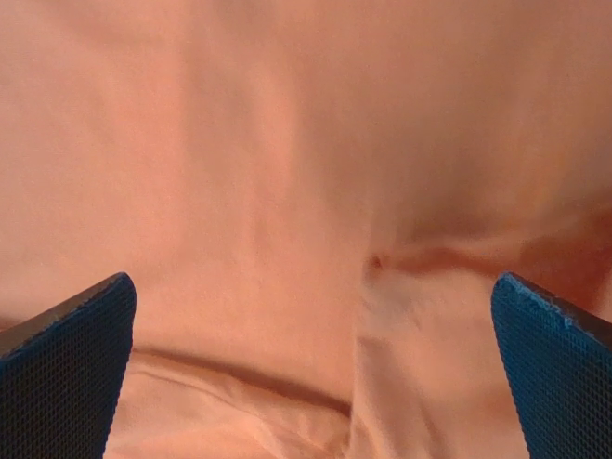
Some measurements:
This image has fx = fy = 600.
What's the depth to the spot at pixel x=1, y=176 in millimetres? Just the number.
244
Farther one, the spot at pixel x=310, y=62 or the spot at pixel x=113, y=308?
spot at pixel x=310, y=62
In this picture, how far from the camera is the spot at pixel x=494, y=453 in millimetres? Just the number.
197
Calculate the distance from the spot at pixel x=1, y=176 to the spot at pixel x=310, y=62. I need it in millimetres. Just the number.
145
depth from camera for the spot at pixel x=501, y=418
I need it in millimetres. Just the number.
192
